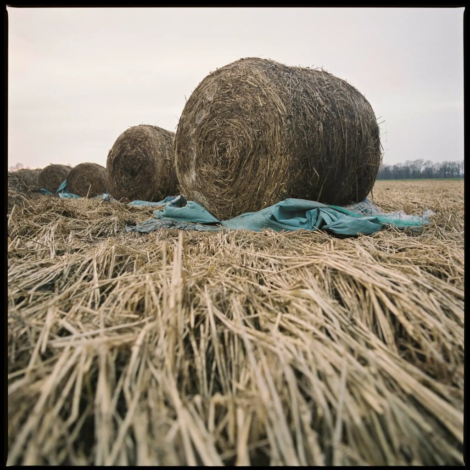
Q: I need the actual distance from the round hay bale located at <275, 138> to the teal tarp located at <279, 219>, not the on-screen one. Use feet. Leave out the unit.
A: 2.2
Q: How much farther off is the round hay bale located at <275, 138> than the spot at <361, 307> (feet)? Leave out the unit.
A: 5.3
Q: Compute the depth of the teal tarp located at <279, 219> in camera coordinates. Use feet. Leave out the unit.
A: 12.4
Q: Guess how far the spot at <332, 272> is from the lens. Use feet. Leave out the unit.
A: 8.4
